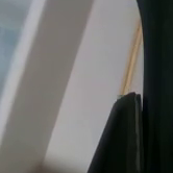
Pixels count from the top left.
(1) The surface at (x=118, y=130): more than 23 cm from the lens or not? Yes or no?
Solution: No.
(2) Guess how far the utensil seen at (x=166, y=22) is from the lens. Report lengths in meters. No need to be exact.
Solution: 0.13 m.
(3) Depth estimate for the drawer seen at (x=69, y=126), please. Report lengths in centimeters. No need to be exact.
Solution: 55 cm.
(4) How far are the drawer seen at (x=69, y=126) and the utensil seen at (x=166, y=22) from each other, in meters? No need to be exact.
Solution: 0.43 m.
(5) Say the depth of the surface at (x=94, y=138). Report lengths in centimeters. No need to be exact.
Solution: 53 cm.
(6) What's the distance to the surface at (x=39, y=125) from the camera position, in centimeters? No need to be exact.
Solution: 51 cm.
